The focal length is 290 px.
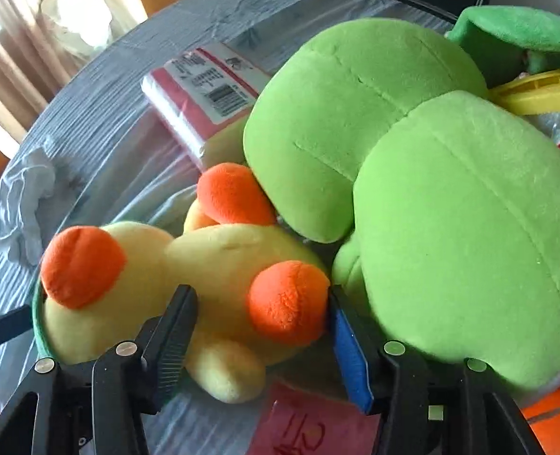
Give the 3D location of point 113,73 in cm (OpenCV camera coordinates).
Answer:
(-21.4, -19.9, 29.5)

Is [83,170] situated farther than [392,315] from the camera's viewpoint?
Yes

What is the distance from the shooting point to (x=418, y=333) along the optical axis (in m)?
0.083

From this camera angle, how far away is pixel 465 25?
11.5 centimetres

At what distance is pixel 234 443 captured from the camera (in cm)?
14.9

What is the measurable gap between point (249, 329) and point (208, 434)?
11.0 cm

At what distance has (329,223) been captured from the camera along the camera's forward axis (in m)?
0.126

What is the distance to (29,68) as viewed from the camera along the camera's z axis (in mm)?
768

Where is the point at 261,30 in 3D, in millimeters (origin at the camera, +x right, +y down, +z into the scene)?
(-20, -246, 305)

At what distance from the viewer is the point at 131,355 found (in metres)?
0.065

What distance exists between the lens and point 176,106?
194mm

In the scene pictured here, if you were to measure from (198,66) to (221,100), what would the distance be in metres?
0.054

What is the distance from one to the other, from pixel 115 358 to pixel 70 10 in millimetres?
1289

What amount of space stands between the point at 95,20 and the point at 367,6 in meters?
1.065

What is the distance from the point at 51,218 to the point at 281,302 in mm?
249

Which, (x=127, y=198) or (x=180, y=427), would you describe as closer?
(x=180, y=427)

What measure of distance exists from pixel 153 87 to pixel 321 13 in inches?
10.44

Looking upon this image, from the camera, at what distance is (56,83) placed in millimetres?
938

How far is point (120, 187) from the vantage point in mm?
226

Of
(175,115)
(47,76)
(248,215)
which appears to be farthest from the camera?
(47,76)

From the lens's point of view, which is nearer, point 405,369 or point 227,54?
point 405,369

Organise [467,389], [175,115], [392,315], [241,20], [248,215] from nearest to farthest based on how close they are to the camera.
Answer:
[467,389], [392,315], [248,215], [175,115], [241,20]

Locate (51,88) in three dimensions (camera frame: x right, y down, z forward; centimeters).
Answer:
(-105.9, -64.1, 92.9)
